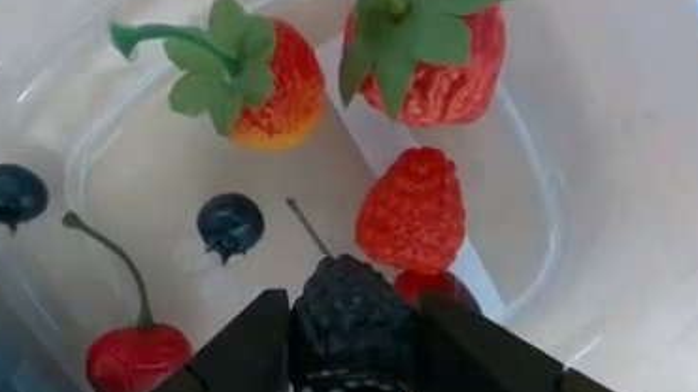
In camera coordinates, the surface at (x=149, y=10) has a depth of 5 inches.
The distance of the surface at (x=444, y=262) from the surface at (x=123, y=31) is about 3 inches.
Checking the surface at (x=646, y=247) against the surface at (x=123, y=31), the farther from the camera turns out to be the surface at (x=646, y=247).
